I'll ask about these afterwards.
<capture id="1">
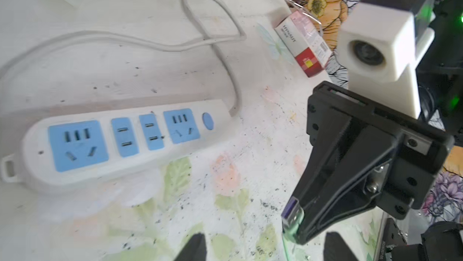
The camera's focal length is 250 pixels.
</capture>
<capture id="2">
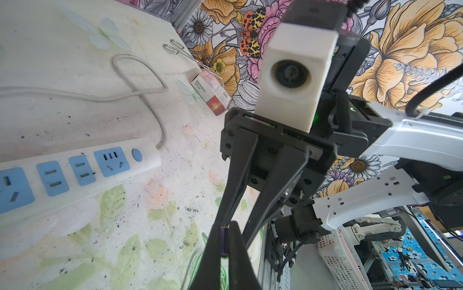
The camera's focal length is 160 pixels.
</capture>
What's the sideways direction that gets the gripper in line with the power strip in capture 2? left
